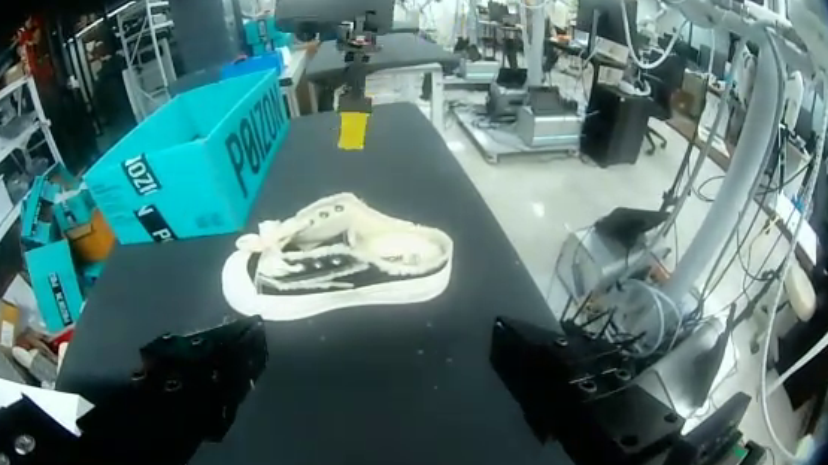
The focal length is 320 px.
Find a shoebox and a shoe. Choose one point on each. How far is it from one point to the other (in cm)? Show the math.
Shoebox: pixel (184, 176), depth ≈ 37.7 cm
Shoe: pixel (370, 266), depth ≈ 30.8 cm
Difference in the image plane ≈ 27.6 cm
Depth difference = 37.7 − 30.8 = 6.9 cm
Total distance = √(difference in the image plane² + depth difference²) = √(27.6² + 6.9²) = 28.4 cm
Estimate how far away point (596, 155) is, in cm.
177.0
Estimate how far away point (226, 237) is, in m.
0.457
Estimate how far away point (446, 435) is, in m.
0.219
